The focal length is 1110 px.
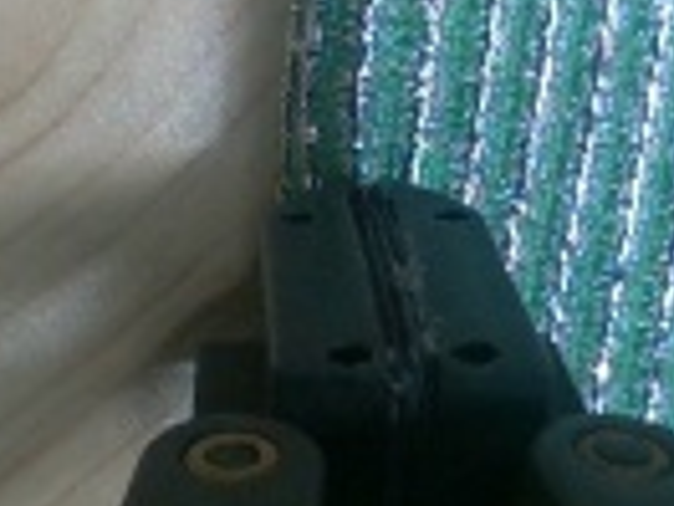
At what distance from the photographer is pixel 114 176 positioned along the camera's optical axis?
0.366 ft

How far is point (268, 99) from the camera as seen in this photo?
0.111 m

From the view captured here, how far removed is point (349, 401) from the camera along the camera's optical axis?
79mm

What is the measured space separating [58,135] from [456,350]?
0.160 feet

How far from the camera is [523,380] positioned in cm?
8.0

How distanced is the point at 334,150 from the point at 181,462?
0.037 meters

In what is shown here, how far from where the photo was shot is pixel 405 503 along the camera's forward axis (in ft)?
0.265

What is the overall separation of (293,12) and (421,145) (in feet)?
0.060

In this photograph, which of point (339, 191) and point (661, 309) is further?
point (661, 309)

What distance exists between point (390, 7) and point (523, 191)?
0.076 ft

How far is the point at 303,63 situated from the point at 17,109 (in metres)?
0.029

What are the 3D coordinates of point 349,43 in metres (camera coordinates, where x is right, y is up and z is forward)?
(0.001, 0.019, 0.099)

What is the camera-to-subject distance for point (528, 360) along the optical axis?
3.22 inches

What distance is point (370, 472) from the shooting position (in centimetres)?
8.0

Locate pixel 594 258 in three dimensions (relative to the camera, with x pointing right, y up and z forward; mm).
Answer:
(26, 0, 116)

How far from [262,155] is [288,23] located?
0.013 meters

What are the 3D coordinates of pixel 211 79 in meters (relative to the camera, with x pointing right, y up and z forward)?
(-0.013, 0.018, 0.113)

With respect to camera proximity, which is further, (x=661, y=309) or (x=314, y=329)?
(x=661, y=309)

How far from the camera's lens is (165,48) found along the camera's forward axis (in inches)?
4.39

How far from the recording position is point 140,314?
0.114 meters
